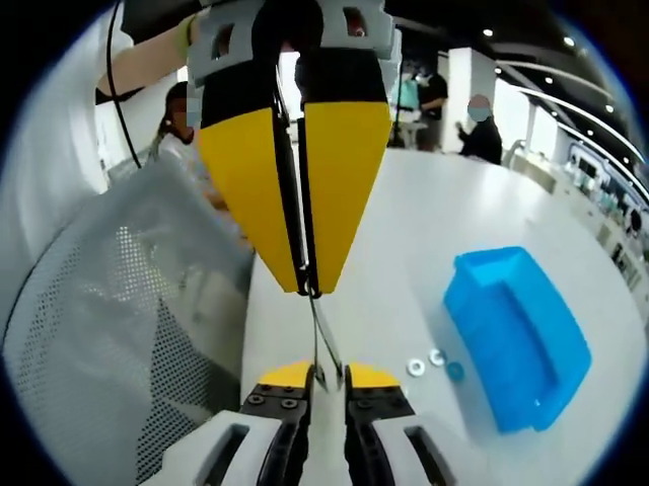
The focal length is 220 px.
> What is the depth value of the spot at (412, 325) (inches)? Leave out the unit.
7.1
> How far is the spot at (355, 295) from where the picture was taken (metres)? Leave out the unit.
0.208
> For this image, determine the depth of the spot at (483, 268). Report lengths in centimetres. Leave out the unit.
17.8
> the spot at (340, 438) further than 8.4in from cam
no
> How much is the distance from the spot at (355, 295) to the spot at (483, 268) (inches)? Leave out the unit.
5.4
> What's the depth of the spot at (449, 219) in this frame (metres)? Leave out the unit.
0.315
